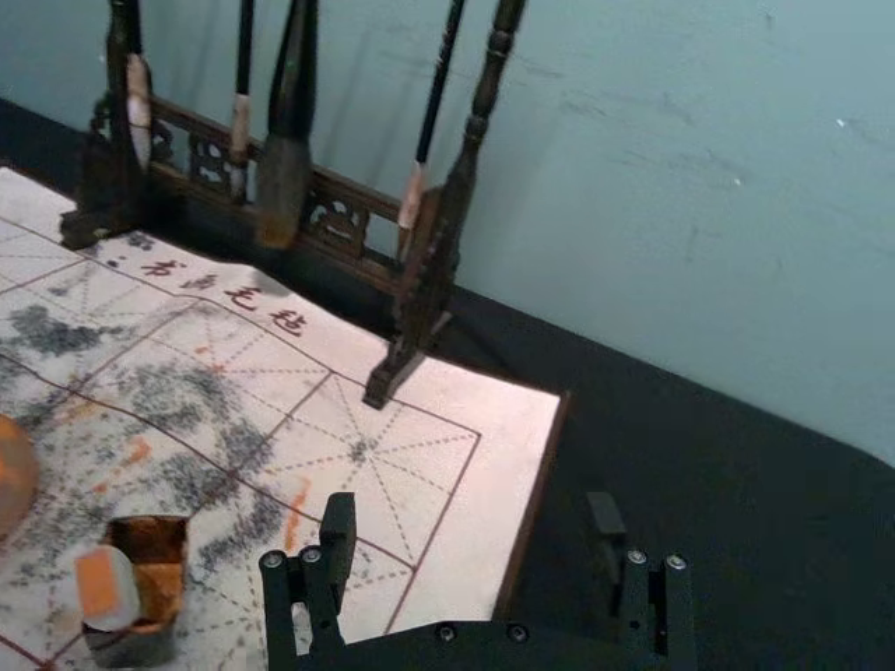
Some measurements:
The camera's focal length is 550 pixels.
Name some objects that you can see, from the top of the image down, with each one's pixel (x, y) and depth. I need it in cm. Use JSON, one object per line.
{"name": "calligraphy brush", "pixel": [137, 73], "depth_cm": 34.2}
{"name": "calligraphy brush", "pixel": [241, 125], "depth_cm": 32.6}
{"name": "calligraphy brush", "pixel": [284, 168], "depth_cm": 30.8}
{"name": "dark wooden brush stand", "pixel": [115, 196], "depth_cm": 39.3}
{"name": "calligraphy brush", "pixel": [409, 211], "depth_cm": 30.4}
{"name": "white calligraphy felt mat", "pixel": [146, 375], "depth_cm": 29.8}
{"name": "orange and white eraser", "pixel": [109, 599], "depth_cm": 14.7}

